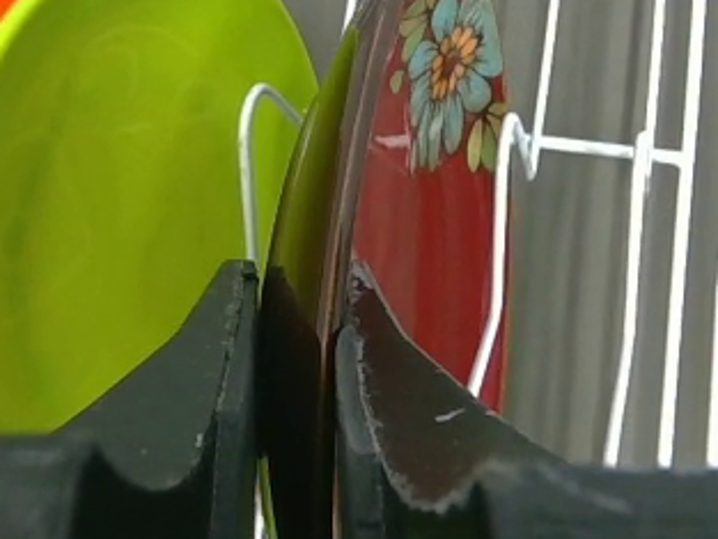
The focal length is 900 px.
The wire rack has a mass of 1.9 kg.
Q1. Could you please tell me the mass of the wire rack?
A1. 1.9 kg

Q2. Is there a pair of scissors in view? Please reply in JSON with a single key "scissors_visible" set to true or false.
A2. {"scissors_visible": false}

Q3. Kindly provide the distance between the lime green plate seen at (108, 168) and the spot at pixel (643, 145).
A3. 0.163 m

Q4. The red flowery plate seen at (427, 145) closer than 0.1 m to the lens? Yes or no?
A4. no

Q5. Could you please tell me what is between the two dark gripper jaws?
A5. A thin greenish dish, seen edge-on

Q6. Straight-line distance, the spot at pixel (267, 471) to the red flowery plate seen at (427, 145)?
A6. 0.092 m

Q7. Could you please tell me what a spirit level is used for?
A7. A spirit level is used to check whether a surface is perfectly horizontal or vertical.

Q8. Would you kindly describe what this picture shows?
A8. Dark gripper jaws close around a dish seen edge-on in a white wire rack, with a lime green plate on the left and a red flowered piece behind.

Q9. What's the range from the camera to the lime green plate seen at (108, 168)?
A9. Approximately 0.195 m.

